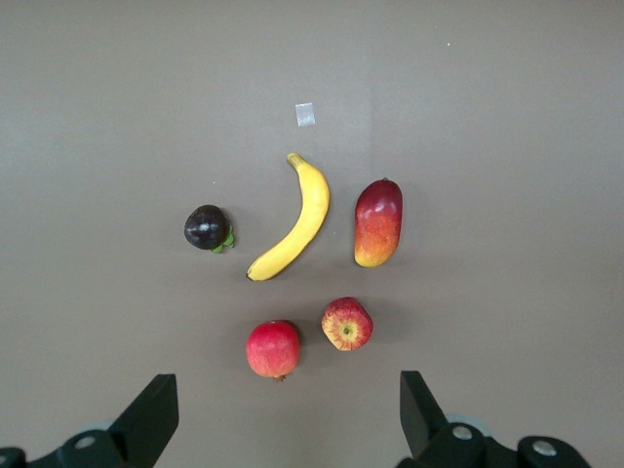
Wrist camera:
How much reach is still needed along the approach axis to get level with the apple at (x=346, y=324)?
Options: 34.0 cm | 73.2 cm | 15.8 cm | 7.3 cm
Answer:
34.0 cm
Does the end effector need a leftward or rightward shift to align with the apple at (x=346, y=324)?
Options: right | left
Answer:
right
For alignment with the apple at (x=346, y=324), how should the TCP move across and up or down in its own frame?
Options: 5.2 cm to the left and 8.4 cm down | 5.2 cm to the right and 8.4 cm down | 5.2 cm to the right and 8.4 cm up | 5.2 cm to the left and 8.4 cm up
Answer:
5.2 cm to the right and 8.4 cm down
